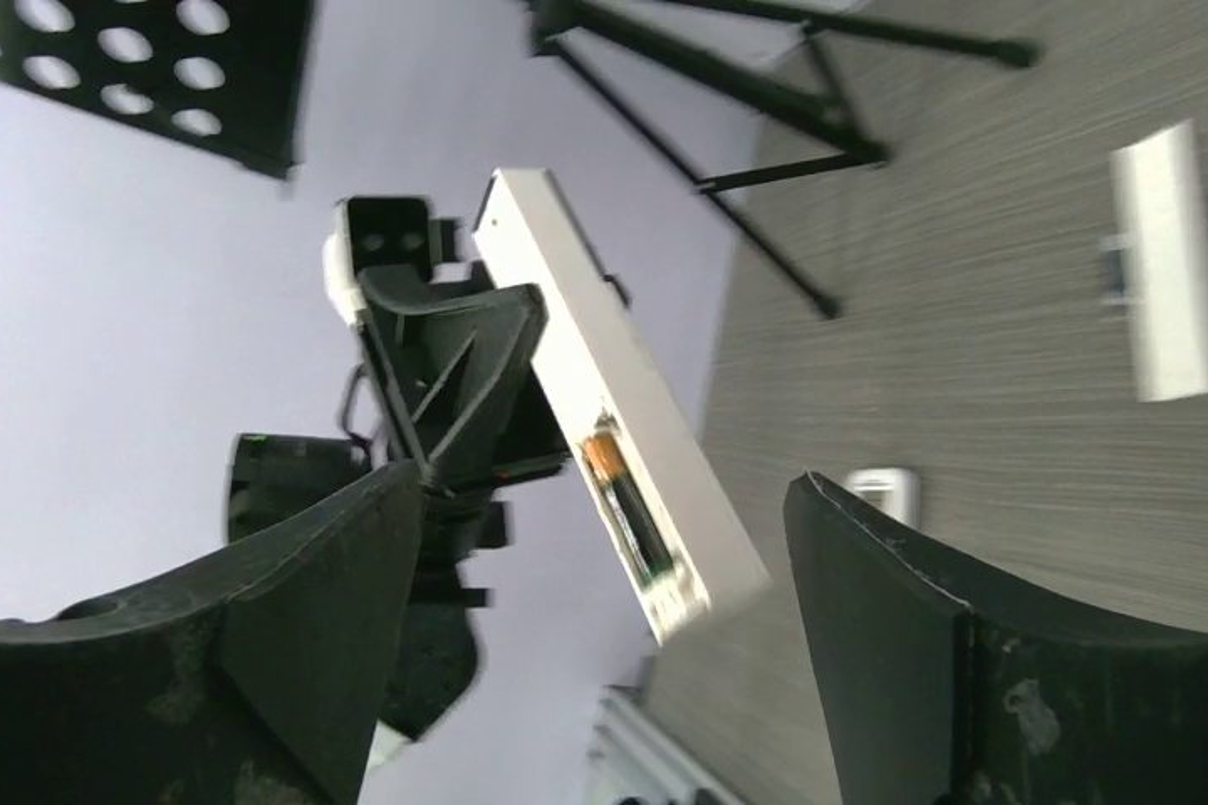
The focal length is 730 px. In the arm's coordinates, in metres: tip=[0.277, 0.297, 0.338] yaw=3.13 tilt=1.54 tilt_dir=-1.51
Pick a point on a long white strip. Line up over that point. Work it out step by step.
Long white strip: pixel (1178, 342)
Spot straight below the gripper: right of the picture
Error right in the picture ≈ -0.002 m
Error up in the picture ≈ 0.159 m
Picture right, in the arm's axes = (cos(yaw), sin(yaw)) = (cos(3.13), sin(3.13)) = (-1.000, 0.012)
Picture up, in the arm's axes = (-sin(yaw), cos(yaw)) = (-0.012, -1.000)
Move = error right · picture right + error up · picture up = -0.002 · (-1.000, 0.012) + 0.159 · (-0.012, -1.000) = (0.000, -0.159) m
Target = tip + move = (0.277, 0.297) + (0.000, -0.159) = (0.277, 0.138) m
Length of the move = √(0.000² + (-0.159)²) = 0.159 m
Lined up to begin with (within 0.02 m)? 0.159 ≥ 0.02, so no
